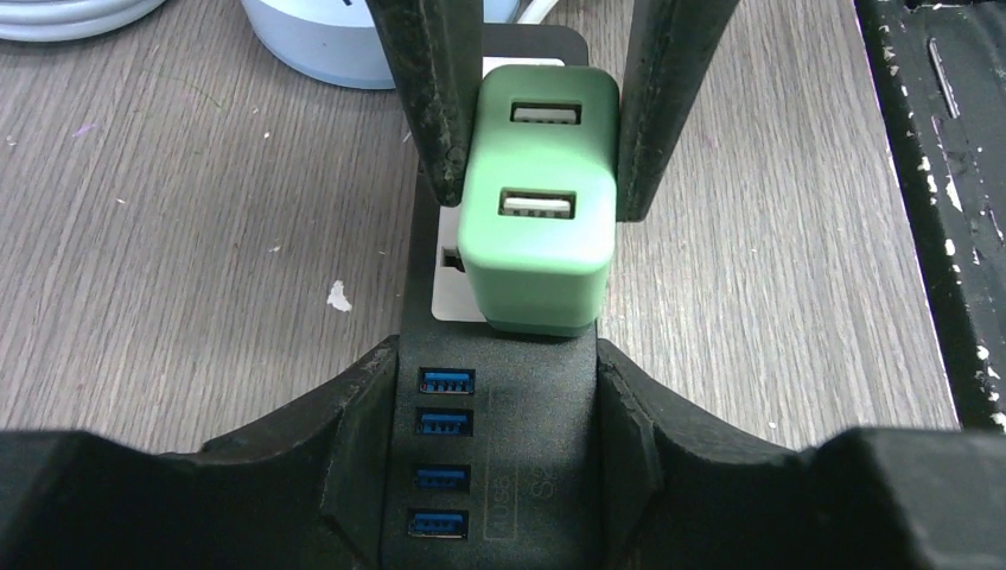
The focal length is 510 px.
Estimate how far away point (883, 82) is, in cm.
19.9
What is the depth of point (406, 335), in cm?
12.5
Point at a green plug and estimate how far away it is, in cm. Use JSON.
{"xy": [535, 228], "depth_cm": 8.2}
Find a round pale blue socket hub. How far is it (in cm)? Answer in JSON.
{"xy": [316, 32], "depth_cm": 16.1}
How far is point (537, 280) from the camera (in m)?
0.086
